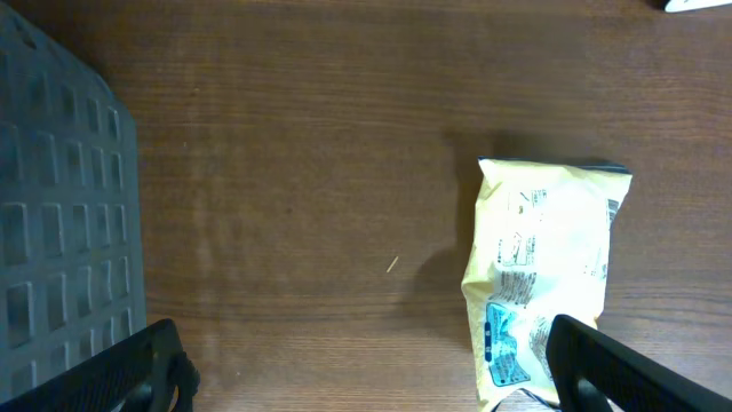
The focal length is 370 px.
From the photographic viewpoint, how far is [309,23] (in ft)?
1.045

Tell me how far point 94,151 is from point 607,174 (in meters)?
0.377

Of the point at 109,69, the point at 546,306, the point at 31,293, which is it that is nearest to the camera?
the point at 31,293

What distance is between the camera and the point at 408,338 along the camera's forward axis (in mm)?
318

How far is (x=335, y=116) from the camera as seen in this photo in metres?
0.318

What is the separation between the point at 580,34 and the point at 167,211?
1.281ft

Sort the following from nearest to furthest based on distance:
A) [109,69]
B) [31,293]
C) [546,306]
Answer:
1. [31,293]
2. [546,306]
3. [109,69]

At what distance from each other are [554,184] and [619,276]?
4.48 inches

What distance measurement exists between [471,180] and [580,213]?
8.8 centimetres

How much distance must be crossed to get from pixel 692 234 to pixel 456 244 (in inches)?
8.35

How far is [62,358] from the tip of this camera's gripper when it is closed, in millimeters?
205

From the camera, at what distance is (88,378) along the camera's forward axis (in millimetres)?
65

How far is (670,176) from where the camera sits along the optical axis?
326 mm

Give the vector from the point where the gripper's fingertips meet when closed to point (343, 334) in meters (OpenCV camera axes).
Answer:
(-0.020, 0.075, 0.221)

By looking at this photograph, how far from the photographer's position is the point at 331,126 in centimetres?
31.8

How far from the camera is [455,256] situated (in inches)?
12.60

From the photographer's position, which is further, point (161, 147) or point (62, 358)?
point (161, 147)

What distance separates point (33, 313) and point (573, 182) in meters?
0.350

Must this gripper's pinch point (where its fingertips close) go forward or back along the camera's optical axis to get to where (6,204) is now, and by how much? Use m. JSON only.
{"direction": "forward", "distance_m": 0.076}

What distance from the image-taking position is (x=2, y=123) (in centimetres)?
17.2

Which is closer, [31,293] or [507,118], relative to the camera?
[31,293]

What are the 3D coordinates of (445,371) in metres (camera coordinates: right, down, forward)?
(0.067, 0.142, 0.319)

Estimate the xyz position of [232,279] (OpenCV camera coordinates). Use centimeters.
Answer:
(-11.5, 6.2, 31.4)

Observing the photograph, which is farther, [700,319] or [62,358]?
[700,319]

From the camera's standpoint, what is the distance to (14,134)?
178mm

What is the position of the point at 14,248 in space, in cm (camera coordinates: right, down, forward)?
(-16.8, 2.0, 17.5)

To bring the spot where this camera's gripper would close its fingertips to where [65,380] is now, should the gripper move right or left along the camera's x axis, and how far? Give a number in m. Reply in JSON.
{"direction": "left", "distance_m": 0.051}
